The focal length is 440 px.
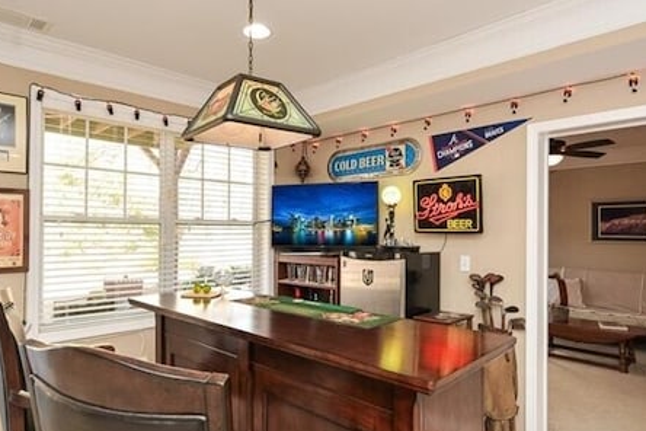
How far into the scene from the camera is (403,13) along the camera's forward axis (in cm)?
266

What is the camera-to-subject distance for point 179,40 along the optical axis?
9.91 ft

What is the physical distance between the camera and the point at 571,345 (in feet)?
19.4

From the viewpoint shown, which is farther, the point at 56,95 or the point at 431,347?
the point at 56,95

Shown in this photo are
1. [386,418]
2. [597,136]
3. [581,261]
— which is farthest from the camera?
[581,261]

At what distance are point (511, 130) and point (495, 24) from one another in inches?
31.4

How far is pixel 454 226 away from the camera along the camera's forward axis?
3506 mm

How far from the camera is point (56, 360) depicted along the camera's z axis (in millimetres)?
876

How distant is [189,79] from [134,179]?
959 millimetres

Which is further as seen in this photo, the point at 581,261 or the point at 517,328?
the point at 581,261

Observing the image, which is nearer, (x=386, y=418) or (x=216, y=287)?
(x=386, y=418)

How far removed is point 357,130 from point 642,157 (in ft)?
15.4

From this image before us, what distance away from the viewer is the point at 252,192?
177 inches

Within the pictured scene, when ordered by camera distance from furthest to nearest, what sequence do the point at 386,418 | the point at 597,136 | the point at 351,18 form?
the point at 597,136 → the point at 351,18 → the point at 386,418

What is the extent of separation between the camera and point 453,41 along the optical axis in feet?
9.76

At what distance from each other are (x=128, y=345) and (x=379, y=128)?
2.84m

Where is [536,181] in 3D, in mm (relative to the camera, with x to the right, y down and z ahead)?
(1473, -230, 3093)

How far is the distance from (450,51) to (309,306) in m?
1.96

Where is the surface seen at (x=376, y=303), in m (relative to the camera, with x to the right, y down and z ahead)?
(0.43, 0.72, 3.55)

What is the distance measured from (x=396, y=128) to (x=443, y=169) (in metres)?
0.60

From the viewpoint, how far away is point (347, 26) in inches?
111

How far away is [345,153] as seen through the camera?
4399mm

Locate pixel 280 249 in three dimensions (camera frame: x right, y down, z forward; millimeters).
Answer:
(-437, 354, 4457)
